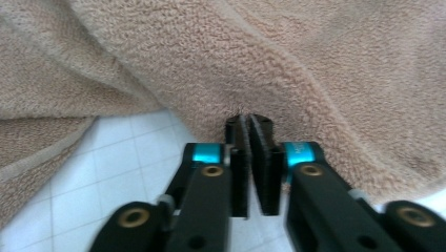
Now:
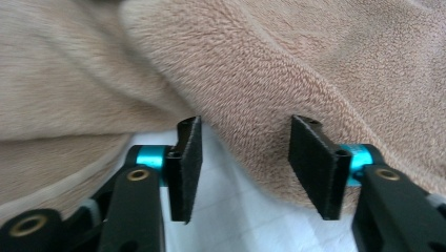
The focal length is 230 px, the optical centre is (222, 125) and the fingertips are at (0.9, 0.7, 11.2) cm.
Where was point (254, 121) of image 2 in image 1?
[213, 101]
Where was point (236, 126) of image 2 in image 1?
[196, 107]
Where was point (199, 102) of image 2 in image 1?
[153, 85]
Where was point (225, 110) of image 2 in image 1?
[182, 93]
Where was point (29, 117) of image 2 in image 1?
out of view
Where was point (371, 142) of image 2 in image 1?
[337, 130]
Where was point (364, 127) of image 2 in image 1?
[331, 113]
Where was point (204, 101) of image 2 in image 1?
[158, 83]
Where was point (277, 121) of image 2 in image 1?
[236, 102]
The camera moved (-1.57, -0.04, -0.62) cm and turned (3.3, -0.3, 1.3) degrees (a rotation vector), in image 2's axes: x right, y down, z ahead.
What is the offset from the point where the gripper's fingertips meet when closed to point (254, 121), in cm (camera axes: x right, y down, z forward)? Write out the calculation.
Match in image 1: (213, 101)
Lens distortion: small
With the camera's turn undone = (213, 101) rotated by (-3.3, 0.3, -1.3) degrees = (214, 115)
Shift in x = 214 - 254 = -40 px
Pixels from centre = 214 - 222 = -8 px
Depth = (focal length × move right - pixels from centre × move ahead) / shift = (230 × (-1.57) - (-8) × (-0.62)) / (-40) = (-361.1 - 4.96) / (-40) = -366.06 / (-40) = 9.2 cm
Right of the camera = (x - centre x) × depth / focal length = (254 - 222) × 9.2 / 230 = 1.3 cm
Down from the camera = (y - centre y) × depth / focal length = (121 - 125) × 9.2 / 230 = -0.2 cm
From the fingertips = (right, down, depth) - fingertips = (1.3, -0.2, 9.2) - (0.9, 0.7, 11.2) = (0.4, -0.9, -2.0) cm
Would closing now pinch that exact spot? maybe
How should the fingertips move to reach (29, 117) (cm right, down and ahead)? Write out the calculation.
Match in image 1: out of view, so can't triangulate
Depth ≈ 13.5 cm
Right of the camera ≈ -11.5 cm
Down from the camera ≈ -0.5 cm
From the fingertips = (right, down, depth) - fingertips = (-11.5, -0.5, 13.5) - (0.9, 0.7, 11.2) = (-12.4, -1.2, 2.3) cm
Would closing now pinch that exact spot? no
